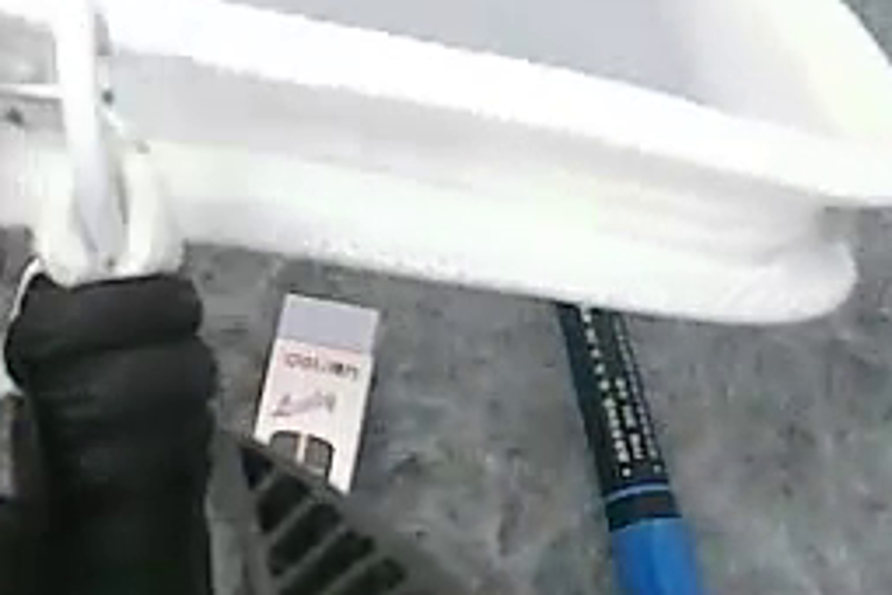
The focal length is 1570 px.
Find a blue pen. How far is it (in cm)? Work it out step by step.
Location: (655, 561)
Edges: (610, 560), (695, 541)
Apparent size = sqrt((695 - 610)^2 + (560 - 541)^2) = 87 px
Actual size ≈ 1.3 cm
Depth = focal length * actual size / apparent size = 1570 * 1.3 / 87 = 23.5 cm
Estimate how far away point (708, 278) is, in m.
0.20
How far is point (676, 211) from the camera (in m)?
0.19
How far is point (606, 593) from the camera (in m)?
0.25
